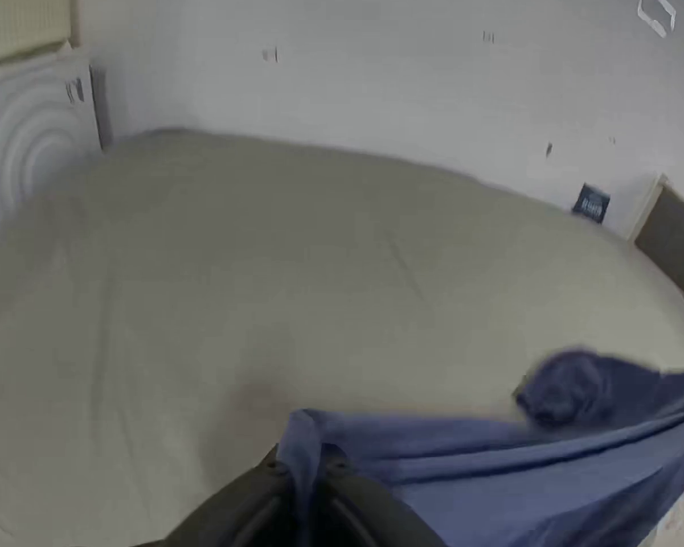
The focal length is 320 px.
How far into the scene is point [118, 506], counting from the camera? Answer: about 178 mm
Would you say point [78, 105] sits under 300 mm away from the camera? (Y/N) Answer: N
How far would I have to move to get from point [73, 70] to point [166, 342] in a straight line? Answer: about 987 mm
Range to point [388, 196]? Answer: about 721 mm
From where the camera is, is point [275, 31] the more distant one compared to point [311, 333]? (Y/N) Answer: Y
